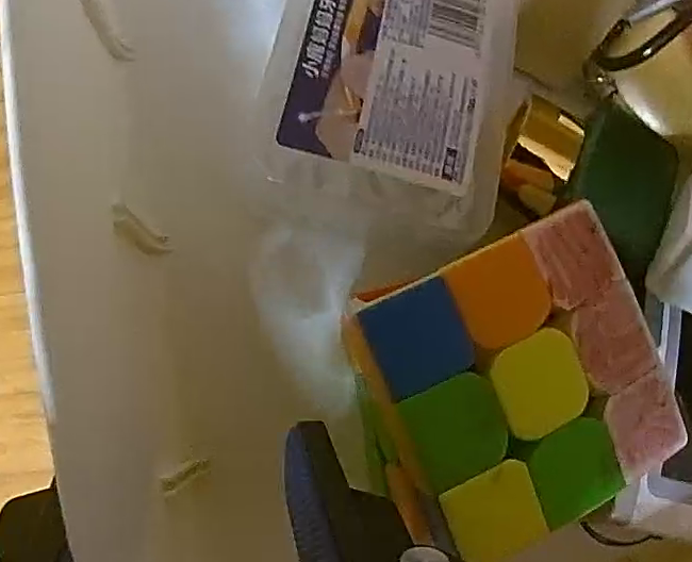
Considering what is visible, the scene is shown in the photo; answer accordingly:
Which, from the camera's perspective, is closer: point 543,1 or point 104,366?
point 104,366

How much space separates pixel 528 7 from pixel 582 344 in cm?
9.2

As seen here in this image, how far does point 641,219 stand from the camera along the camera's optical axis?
0.143m

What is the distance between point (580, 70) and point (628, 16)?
0.075 feet

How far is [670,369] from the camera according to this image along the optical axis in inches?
5.72

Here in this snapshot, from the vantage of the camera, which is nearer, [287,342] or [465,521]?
[465,521]

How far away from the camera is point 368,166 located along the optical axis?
0.465ft

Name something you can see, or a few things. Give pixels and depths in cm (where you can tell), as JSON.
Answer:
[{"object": "colour-tiled puzzle cube", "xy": [506, 383], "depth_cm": 11.6}, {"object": "printed label", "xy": [390, 58], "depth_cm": 14.7}, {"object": "white bin", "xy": [84, 159]}]

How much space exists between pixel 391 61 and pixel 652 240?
74 millimetres

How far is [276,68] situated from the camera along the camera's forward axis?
0.144 m

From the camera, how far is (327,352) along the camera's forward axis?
167 millimetres

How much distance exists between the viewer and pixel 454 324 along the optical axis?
11.7 cm

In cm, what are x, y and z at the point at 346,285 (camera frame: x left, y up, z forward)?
(0.0, -0.1, 17.0)

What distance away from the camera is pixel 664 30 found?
0.151m

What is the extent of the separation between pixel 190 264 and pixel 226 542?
0.073 metres

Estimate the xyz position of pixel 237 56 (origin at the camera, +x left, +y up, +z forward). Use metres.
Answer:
(0.029, 0.065, 0.178)

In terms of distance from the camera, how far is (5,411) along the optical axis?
15.6 centimetres

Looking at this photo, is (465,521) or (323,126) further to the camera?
(323,126)
